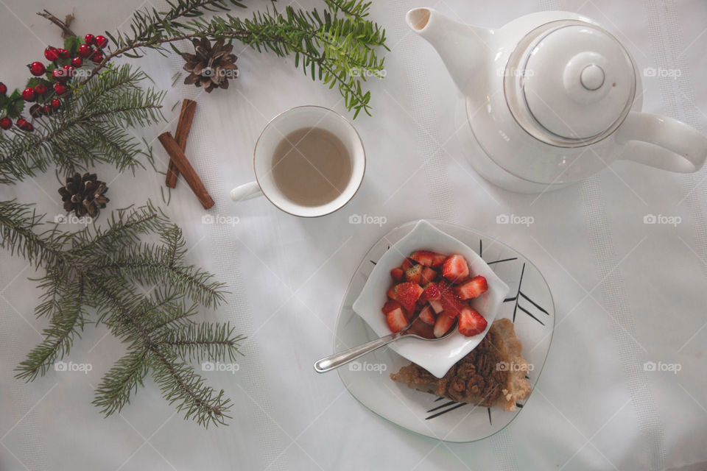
> Where along the depth axis is the white ceramic mug at pixel (278, 135), counting from the camera?
Around 46 centimetres.
> How much jaw opening does the teapot lid at pixel (570, 82) require?
Around 8 centimetres.
> which is nearer, the fern-like evergreen sprig at pixel (126, 305) or the teapot lid at pixel (570, 82)
The teapot lid.
> Looking at this photo, what's the depth of the pecan pie slice at pixel (479, 372)?
Around 47 centimetres.
> For the white ceramic mug at pixel (278, 135), is its width over 18 centimetres? Reply YES or NO.
NO.
> Width across the fern-like evergreen sprig at pixel (126, 305), please.
Around 18 centimetres.
